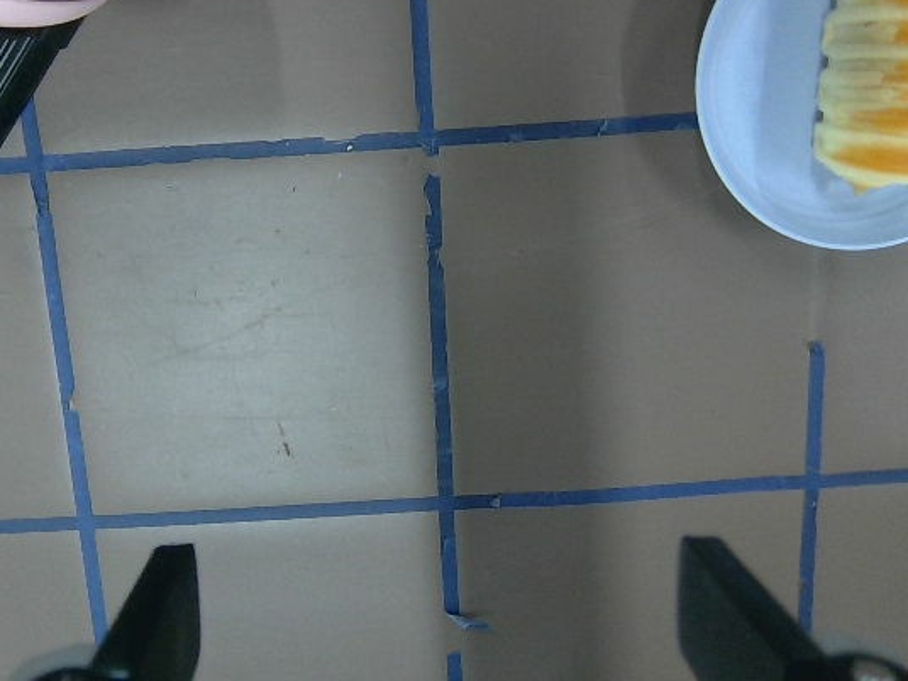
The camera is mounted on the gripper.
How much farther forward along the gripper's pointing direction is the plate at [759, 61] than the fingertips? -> roughly 12.8 inches
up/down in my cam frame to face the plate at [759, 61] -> up
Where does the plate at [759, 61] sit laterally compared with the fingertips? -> right: 8.5 inches
